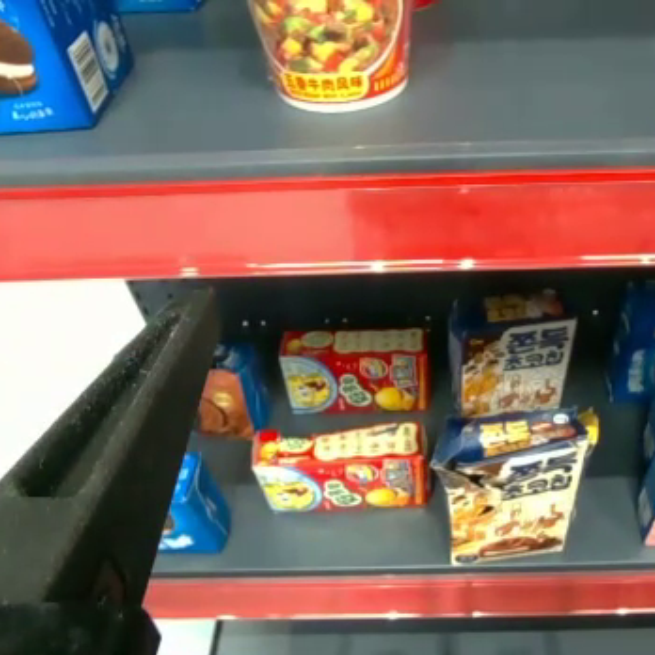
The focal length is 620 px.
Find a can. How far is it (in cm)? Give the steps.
Position in the image: (334, 40)
Edge pixels: (268, 56), (407, 56)
Apparent span = 407 - 268 = 139 px
Physical span ~ 6.4 cm
Depth = focal length * physical span / apparent span = 620 * 6.4 / 139 = 28.5 cm
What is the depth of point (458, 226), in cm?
25.9
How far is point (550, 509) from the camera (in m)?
0.495
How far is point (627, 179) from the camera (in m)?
0.247
